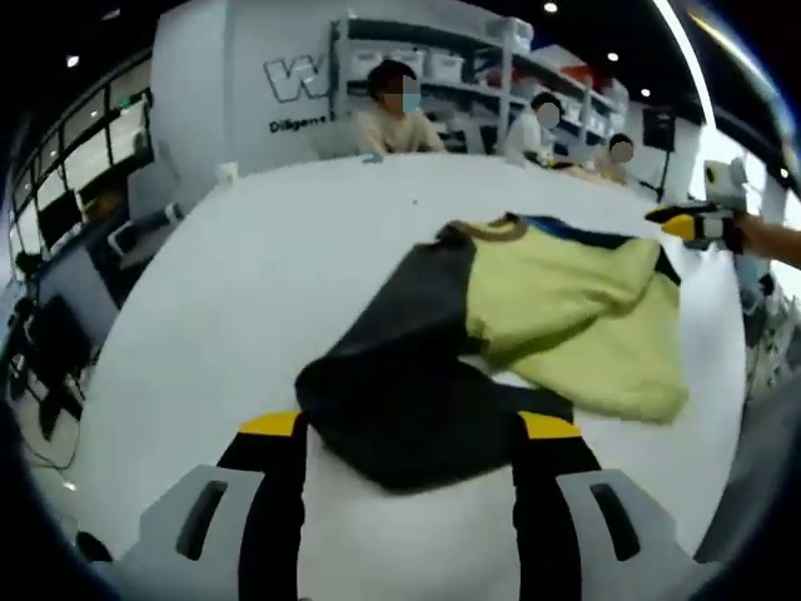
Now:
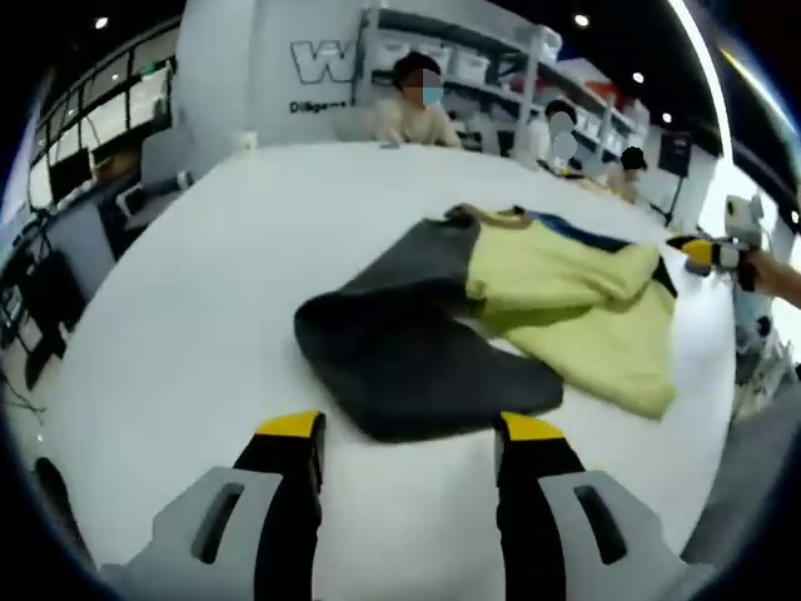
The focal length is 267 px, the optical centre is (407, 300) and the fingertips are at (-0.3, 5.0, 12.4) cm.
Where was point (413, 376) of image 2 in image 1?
[423, 431]
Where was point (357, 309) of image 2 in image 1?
[359, 367]
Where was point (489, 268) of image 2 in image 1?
[489, 295]
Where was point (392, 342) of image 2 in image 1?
[398, 398]
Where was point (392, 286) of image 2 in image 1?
[391, 334]
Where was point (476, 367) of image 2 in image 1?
[483, 410]
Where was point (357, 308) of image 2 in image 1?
[359, 366]
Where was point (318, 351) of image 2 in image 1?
[324, 417]
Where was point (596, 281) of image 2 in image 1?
[598, 289]
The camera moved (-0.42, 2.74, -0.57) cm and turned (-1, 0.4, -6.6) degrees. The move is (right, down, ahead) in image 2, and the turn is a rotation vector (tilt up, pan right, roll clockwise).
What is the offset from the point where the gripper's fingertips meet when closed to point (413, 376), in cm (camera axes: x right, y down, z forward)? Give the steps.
Match in image 1: (423, 431)
Lens distortion: too large to triangulate
Depth by eye ≈ 14.0 cm
Right of the camera = (x − centre x) × depth / focal length = (413 − 407) × 14.0 / 267 = 0.3 cm
Down from the camera = (y − centre y) × depth / focal length = (376 − 300) × 14.0 / 267 = 4.0 cm
From the fingertips = (right, down, depth) − fingertips = (0.3, 4.0, 14.0) − (-0.3, 5.0, 12.4) = (0.6, -1.0, 1.6) cm
Is that point where the fingertips would close? no
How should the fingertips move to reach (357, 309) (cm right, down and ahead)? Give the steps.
Match in image 1: (359, 367)
Lens distortion: small
With the camera's turn undone = (359, 367) rotated by (1, -0.4, 6.6) degrees = (350, 356)
Disparity in y = 356 − 309 = 47 px
Pixels from centre = 356 − 300 = 56 px
Depth = (focal length × move down − pixels from centre × move ahead) / disparity = (267 × 2.74 − 56 × (-0.57)) / 47 = (731.58 − (-31.92)) / 47 = 763.5 / 47 = 16.2 cm
Right of the camera = (x − centre x) × depth / focal length = (357 − 407) × 16.2 / 267 = -3.0 cm
Down from the camera = (y − centre y) × depth / focal length = (309 − 300) × 16.2 / 267 = 0.5 cm
From the fingertips = (right, down, depth) − fingertips = (-3.0, 0.5, 16.2) − (-0.3, 5.0, 12.4) = (-2.7, -4.5, 3.8) cm
Is that point where the fingertips would close? no
